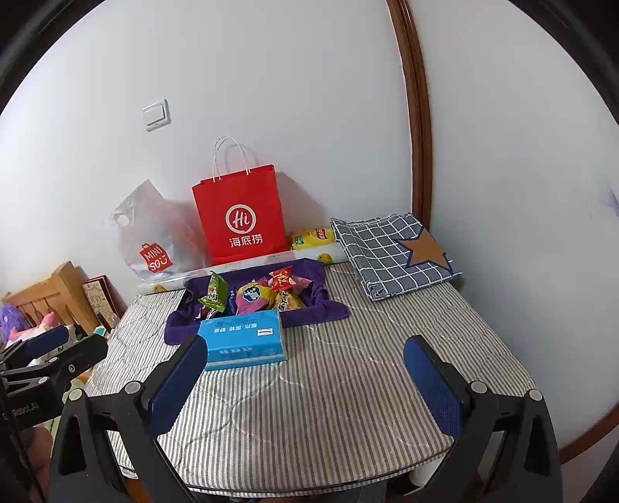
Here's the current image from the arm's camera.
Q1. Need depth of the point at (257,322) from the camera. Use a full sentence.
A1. The range from the camera to the point at (257,322) is 0.40 m.

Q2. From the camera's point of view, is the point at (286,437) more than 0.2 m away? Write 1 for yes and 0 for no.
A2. 1

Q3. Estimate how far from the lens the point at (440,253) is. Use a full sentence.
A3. Along the camera's viewing axis, the point at (440,253) is 0.56 m out.

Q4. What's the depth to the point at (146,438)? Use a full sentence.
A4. The point at (146,438) is at a depth of 0.04 m.

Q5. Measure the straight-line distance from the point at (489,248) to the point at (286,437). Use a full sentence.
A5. The distance of the point at (489,248) from the point at (286,437) is about 0.60 m.

